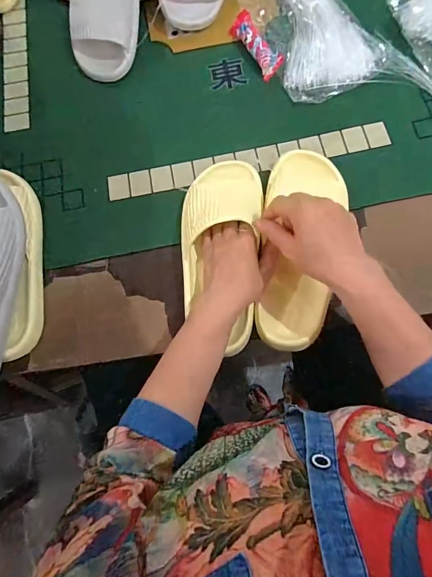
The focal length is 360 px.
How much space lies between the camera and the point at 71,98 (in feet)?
1.83

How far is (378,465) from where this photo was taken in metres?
0.25

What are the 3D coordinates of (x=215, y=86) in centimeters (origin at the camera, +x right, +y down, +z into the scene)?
(0.0, -31.3, 53.9)

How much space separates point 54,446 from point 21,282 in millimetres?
676

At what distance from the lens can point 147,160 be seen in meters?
0.52

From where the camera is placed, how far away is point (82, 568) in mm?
238

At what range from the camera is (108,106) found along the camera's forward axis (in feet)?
1.78

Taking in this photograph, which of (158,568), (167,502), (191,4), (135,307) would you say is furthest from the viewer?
(191,4)

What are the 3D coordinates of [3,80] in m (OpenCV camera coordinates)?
(-0.346, -0.342, 0.583)

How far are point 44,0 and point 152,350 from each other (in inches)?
25.26

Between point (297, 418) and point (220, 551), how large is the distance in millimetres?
121

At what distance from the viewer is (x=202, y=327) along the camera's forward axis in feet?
1.25

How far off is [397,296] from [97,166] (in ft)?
1.41

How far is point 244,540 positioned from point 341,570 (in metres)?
0.06

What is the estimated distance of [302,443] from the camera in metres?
0.28

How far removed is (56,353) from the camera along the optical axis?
461 millimetres

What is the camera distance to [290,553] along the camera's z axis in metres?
0.21

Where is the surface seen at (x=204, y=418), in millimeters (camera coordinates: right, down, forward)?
(-27, 318, 909)

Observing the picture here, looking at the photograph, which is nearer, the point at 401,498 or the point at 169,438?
the point at 401,498

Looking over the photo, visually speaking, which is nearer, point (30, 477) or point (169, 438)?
point (169, 438)

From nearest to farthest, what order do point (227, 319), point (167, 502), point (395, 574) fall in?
point (395, 574)
point (167, 502)
point (227, 319)

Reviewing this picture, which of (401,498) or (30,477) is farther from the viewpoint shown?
(30,477)

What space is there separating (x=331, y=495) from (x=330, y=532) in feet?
0.10
